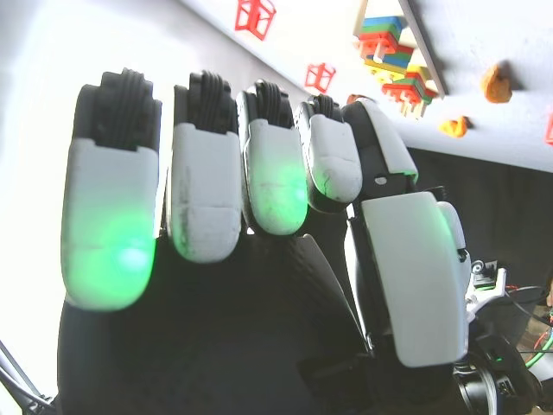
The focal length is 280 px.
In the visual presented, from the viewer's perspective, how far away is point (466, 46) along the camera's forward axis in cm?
28.4

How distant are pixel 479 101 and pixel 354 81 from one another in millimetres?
191

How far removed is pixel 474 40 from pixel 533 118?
216mm

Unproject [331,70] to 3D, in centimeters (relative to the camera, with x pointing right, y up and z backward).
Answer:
(8.4, 23.3, -43.5)

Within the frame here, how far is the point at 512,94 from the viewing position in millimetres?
346

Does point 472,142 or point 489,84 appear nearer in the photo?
point 489,84

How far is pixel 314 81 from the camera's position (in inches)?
17.44

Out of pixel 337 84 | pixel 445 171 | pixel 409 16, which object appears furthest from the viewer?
pixel 445 171

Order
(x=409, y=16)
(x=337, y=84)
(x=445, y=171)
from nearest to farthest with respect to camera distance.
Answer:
(x=409, y=16) → (x=337, y=84) → (x=445, y=171)

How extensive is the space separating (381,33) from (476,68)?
0.150 metres

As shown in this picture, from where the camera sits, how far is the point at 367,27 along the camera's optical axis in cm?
26.8

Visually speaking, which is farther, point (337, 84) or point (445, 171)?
point (445, 171)

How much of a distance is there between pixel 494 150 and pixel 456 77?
333 millimetres

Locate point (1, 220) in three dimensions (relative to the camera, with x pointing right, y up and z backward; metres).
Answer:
(-0.394, -0.007, -0.370)

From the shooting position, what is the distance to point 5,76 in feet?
1.066

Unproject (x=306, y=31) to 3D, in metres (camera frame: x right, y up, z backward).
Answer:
(0.036, 0.245, -0.358)

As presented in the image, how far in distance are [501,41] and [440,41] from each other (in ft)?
0.188

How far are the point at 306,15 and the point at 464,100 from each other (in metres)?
0.271

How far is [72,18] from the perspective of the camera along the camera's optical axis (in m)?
0.340

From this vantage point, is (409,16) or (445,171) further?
(445,171)

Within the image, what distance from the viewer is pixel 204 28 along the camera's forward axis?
1.432ft

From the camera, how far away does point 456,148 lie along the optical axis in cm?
64.1

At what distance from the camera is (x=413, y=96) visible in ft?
1.161
